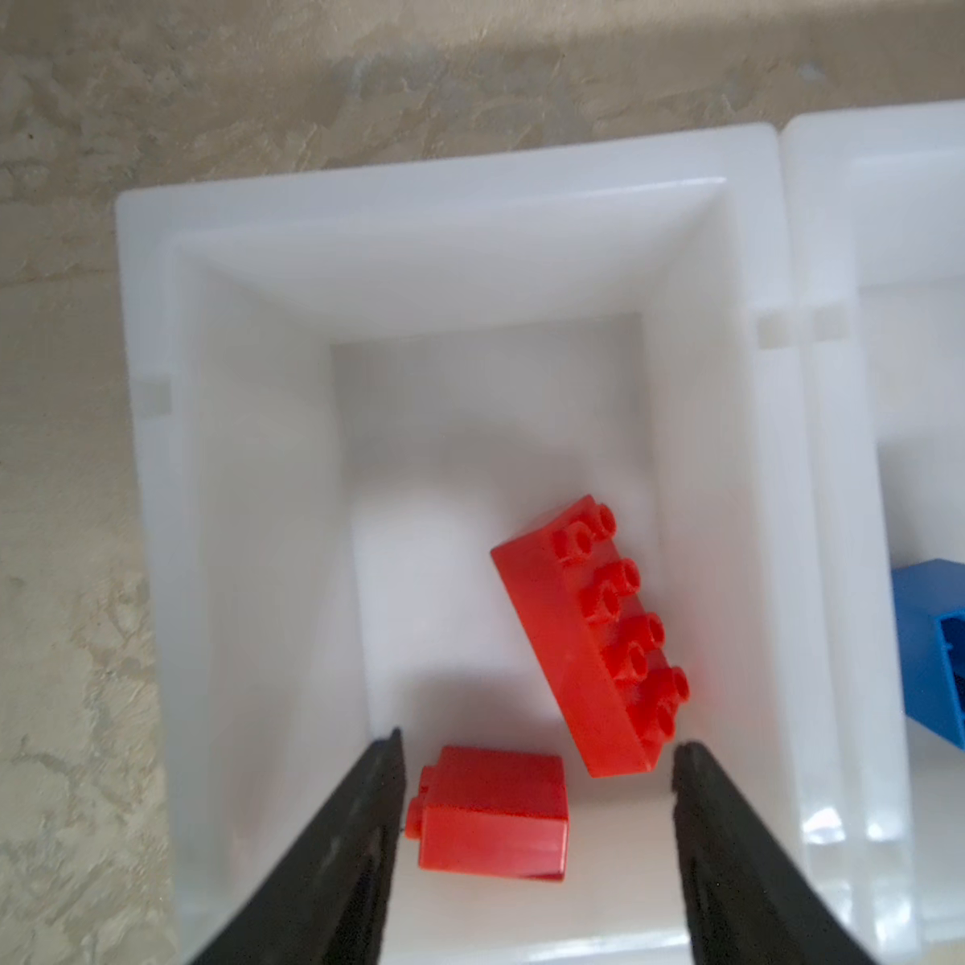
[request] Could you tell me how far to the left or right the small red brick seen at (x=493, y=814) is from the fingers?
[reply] left 1.2 cm
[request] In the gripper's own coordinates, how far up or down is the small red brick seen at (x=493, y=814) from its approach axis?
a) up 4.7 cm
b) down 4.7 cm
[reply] b) down 4.7 cm
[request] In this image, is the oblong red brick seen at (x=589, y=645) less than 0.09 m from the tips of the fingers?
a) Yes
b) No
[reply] a) Yes
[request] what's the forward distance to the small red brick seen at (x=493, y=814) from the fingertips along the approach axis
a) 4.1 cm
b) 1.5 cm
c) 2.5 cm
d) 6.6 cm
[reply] c) 2.5 cm
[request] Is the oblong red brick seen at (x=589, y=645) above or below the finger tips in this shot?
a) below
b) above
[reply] b) above
